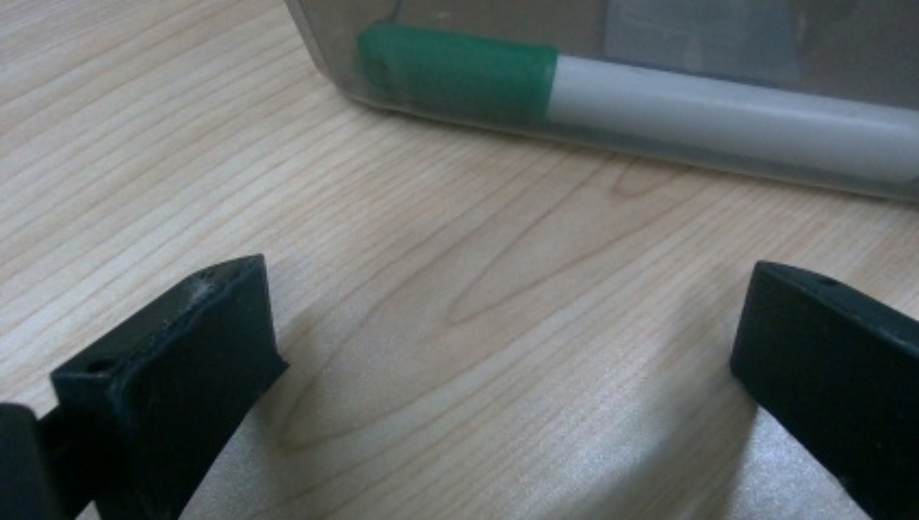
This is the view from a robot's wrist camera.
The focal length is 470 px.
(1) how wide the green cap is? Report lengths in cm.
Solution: I'd estimate 1.8 centimetres.
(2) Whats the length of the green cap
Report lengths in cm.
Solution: Maybe 4.3 centimetres.
